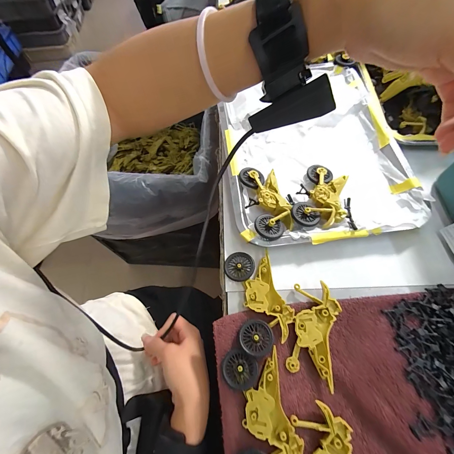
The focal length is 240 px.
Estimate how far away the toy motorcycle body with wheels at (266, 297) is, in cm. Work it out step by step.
Opposite edges: (266, 252), (283, 343)
Actual size ≈ 10.9 cm
Apparent size = √((283 - 266)² + (343 - 252)²) = 93 px
Distance from the camera = focal length · actual size / apparent size = 240 · 10.9 / 93 = 28.1 cm
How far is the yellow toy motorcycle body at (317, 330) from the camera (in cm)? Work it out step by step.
Opposite edges: (295, 284), (332, 393)
Actual size ≈ 12.9 cm
Apparent size = √((332 - 295)² + (393 - 284)²) = 115 px
Distance from the camera = focal length · actual size / apparent size = 240 · 12.9 / 115 = 26.9 cm
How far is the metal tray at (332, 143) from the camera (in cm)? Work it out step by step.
Opposite edges: (236, 225), (429, 196)
Actual size ≈ 31.0 cm
Apparent size = √((429 - 236)² + (225 - 196)²) = 195 px
Distance from the camera = focal length · actual size / apparent size = 240 · 31.0 / 195 = 38.2 cm
